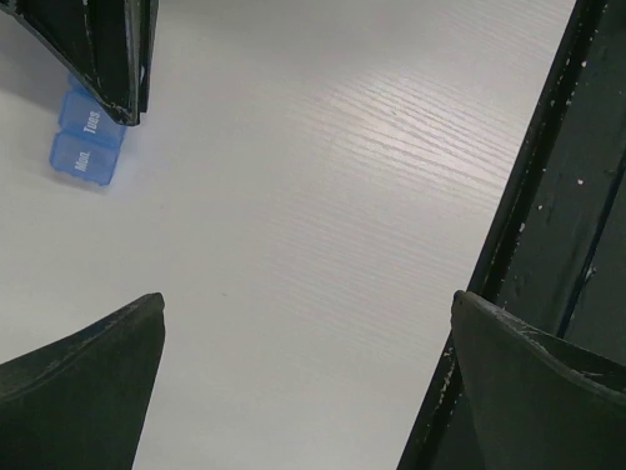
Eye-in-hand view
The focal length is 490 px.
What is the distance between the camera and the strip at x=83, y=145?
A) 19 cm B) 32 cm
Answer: B
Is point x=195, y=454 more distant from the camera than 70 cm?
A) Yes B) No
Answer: B
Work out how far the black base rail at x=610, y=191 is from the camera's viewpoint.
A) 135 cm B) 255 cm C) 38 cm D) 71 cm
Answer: C
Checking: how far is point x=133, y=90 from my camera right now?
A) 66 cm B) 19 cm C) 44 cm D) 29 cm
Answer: D
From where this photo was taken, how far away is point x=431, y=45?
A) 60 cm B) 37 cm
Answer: B
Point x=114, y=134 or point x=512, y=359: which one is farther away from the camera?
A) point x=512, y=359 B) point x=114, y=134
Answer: B
